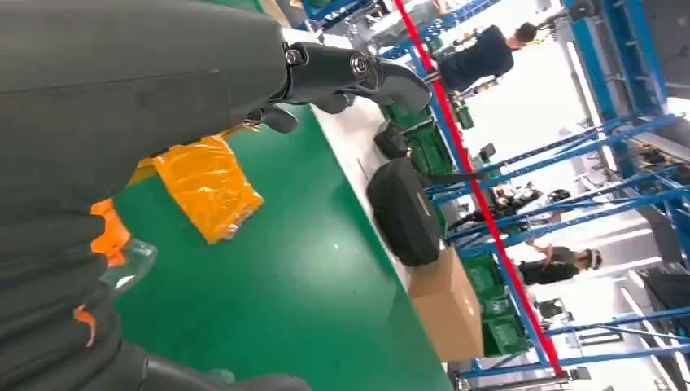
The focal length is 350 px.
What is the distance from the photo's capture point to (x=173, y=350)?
0.326 meters
